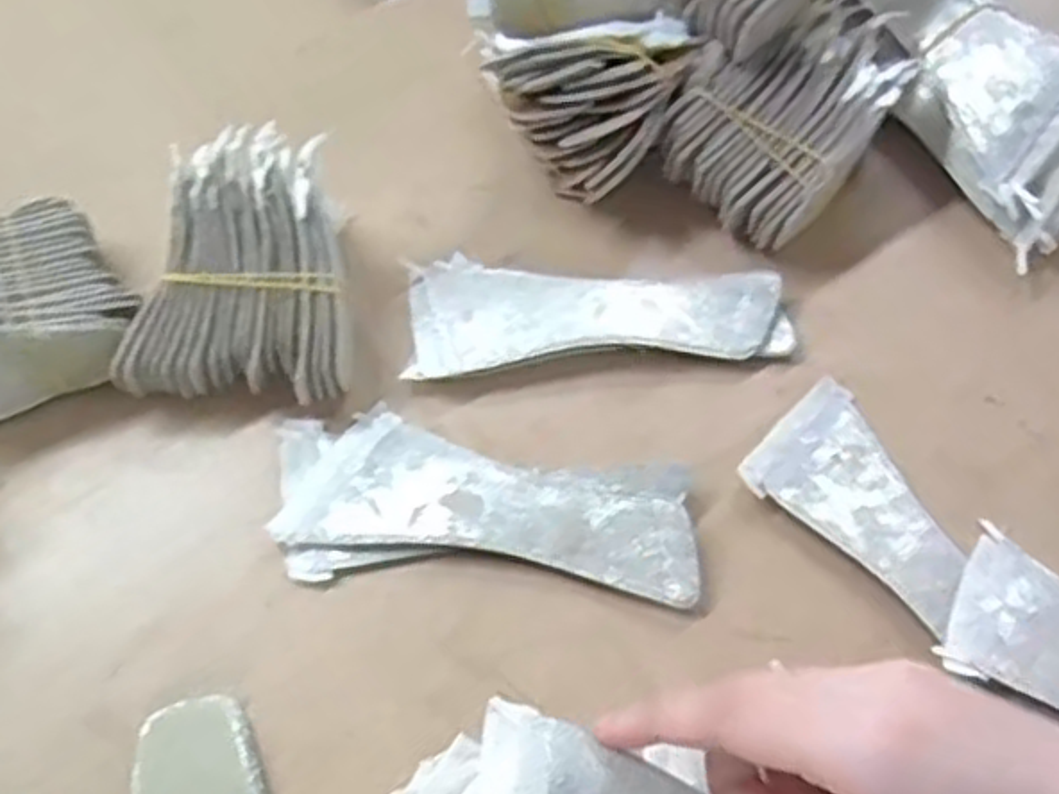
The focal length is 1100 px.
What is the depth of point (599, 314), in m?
0.48
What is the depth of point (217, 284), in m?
0.44
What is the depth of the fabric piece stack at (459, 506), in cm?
44.3
